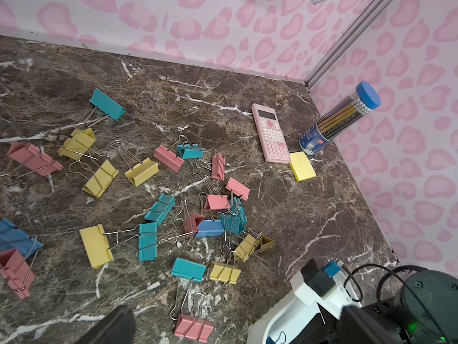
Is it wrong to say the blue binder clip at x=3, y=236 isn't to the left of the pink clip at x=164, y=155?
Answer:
Yes.
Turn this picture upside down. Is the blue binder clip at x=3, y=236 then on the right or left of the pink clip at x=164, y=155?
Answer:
Right.
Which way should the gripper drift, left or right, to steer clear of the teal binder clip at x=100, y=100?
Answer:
Right.
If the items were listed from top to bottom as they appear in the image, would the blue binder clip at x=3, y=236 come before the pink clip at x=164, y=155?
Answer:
No.
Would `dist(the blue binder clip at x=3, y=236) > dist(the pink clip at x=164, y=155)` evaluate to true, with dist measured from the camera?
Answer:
No.
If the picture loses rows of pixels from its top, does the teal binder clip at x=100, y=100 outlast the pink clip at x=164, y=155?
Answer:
No.
